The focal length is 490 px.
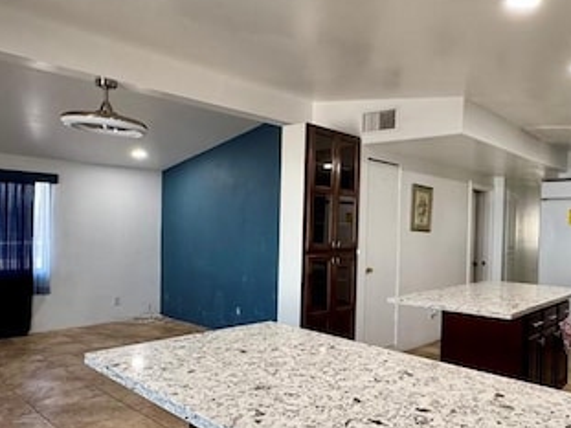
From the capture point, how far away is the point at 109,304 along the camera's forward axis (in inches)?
266

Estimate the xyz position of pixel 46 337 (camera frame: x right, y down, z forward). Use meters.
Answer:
(-2.70, 1.44, 5.95)

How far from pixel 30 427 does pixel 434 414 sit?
3.18 metres

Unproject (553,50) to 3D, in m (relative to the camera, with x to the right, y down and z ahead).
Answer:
(1.39, -0.84, 2.40)

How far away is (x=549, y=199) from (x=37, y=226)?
6.02 metres

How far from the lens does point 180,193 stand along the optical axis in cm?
678

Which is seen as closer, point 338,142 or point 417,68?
point 417,68

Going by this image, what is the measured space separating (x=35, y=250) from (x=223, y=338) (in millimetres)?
5030

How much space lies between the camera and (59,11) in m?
2.56

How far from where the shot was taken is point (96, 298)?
665 centimetres

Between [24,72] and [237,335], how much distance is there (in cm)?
288

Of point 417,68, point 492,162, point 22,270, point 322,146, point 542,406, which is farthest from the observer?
point 22,270

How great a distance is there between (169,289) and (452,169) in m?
4.14

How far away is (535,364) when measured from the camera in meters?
2.96

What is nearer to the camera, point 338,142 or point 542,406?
point 542,406

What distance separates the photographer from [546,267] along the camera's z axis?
5265 millimetres

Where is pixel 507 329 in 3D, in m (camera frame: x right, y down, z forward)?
(1.36, 0.71, 2.78)

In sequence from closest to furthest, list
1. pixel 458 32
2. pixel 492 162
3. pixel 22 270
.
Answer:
1. pixel 458 32
2. pixel 492 162
3. pixel 22 270

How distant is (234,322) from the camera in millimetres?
5715

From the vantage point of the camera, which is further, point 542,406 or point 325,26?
point 325,26

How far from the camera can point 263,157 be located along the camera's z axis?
532 centimetres

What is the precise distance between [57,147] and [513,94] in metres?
4.89

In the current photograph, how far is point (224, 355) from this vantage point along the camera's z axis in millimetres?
1670
